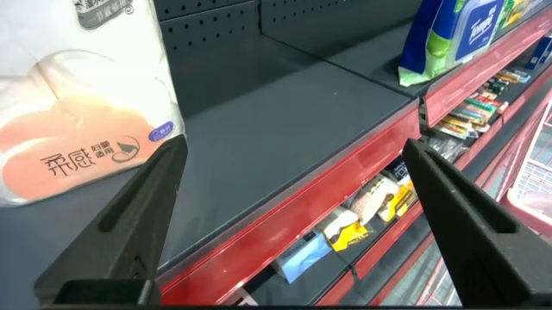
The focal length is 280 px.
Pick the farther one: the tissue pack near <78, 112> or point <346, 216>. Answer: point <346, 216>
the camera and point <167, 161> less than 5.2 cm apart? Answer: no
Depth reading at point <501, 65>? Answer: 44.4 cm
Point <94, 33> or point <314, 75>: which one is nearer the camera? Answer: point <94, 33>
